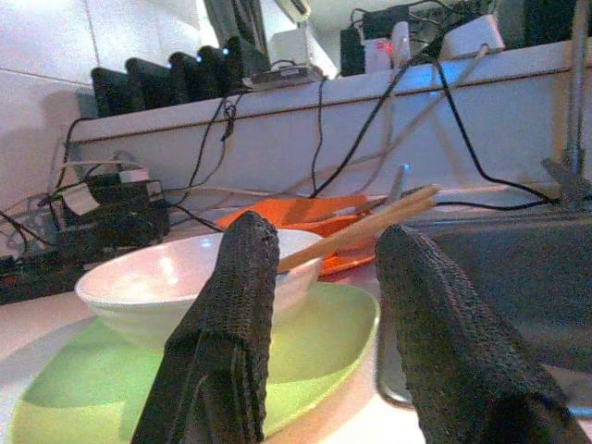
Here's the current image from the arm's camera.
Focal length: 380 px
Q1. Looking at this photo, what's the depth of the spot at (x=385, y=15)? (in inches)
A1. 23.7 in

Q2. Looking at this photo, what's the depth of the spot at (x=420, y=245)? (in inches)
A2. 3.3 in

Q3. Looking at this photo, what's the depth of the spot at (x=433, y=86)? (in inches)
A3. 21.7 in

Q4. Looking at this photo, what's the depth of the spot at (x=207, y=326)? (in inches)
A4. 2.5 in

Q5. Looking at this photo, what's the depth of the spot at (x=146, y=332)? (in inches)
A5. 7.7 in

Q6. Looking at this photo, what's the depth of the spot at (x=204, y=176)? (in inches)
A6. 27.3 in

